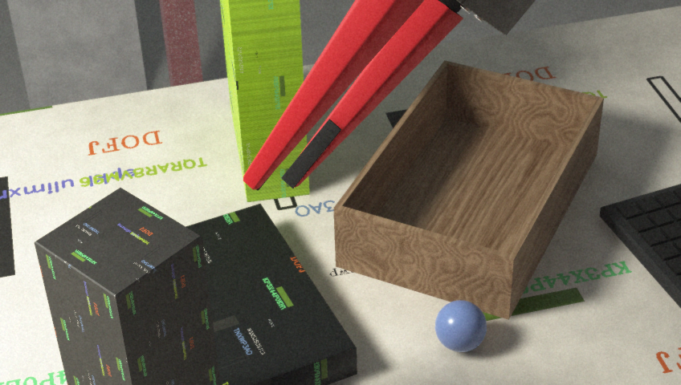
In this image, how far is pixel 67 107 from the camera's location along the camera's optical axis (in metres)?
1.260

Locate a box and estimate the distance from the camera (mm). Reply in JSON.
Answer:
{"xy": [268, 307], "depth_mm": 989}

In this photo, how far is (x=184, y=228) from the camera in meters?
0.765

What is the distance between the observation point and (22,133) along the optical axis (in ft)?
4.029

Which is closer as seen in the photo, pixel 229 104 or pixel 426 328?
pixel 426 328

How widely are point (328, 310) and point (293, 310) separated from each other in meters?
0.027

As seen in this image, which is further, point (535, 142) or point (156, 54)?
point (156, 54)

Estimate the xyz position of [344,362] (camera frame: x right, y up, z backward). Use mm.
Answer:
(3, -128, -958)

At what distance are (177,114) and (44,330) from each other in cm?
30.5

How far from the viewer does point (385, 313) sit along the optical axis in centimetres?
102.4

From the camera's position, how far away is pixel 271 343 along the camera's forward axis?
3.145 ft

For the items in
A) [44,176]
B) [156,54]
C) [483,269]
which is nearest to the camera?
[483,269]

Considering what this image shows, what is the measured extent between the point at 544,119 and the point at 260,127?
27.0 cm

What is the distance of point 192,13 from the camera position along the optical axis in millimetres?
2418

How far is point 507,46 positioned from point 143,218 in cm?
64.9

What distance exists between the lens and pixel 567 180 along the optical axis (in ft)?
3.556

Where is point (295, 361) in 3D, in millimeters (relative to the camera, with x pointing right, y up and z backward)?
(-33, -125, -944)

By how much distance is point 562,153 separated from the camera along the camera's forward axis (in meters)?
1.177
